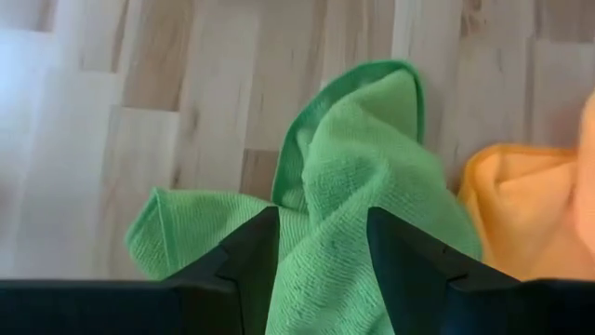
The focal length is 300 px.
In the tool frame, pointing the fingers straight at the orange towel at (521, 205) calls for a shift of 119 mm to the right and 23 mm down.
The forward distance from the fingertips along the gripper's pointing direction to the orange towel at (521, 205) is 61 mm.
